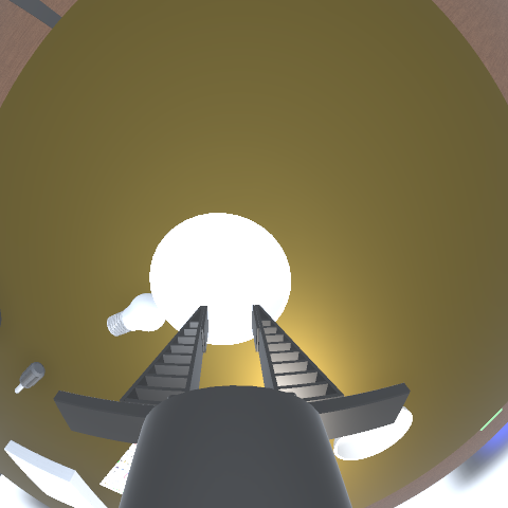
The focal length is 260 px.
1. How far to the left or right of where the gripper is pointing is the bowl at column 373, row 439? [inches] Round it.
7 inches right.
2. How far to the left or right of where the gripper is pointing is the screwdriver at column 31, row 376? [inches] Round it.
9 inches left.
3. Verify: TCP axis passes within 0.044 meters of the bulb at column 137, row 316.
Nope.
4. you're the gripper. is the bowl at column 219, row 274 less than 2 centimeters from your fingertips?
Nope.
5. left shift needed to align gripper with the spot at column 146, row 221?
Yep.
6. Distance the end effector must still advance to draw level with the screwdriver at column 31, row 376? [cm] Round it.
3 centimeters.
